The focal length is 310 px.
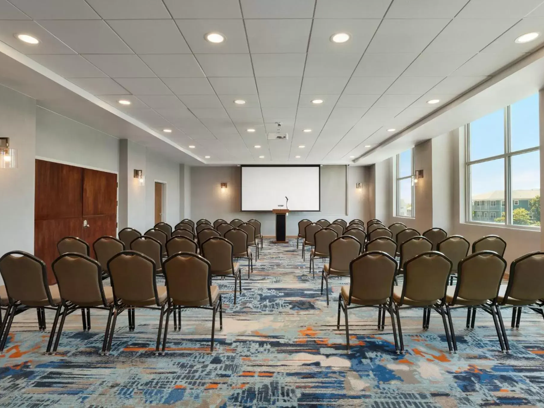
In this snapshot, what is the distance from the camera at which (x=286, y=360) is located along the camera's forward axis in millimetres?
2838

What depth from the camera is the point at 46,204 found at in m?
5.75

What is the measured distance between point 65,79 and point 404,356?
219 inches

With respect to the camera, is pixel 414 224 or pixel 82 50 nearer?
pixel 82 50

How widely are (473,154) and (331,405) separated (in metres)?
7.72

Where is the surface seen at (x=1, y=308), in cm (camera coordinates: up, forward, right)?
(-103, 313, -267)

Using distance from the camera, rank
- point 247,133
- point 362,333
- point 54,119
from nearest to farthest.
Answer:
1. point 362,333
2. point 54,119
3. point 247,133

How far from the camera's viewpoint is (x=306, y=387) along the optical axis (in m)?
2.42

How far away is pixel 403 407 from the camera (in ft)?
7.09

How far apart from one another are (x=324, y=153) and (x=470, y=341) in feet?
28.0

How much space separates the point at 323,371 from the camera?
2639 millimetres

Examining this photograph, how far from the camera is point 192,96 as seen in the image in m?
5.18

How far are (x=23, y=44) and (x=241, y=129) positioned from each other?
451cm

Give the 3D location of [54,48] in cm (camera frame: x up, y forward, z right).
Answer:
(178, 360, -248)

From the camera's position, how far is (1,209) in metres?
4.47

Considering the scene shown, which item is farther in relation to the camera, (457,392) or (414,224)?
(414,224)

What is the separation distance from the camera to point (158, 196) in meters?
11.8

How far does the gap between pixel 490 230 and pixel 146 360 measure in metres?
7.35

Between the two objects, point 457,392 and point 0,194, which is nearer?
point 457,392

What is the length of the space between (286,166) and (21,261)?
1100 cm

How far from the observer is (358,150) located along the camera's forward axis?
10491mm

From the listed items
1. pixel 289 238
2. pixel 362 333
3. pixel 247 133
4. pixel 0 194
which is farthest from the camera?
pixel 289 238

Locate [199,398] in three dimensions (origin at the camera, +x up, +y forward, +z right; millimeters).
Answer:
(-1441, 2303, -534)
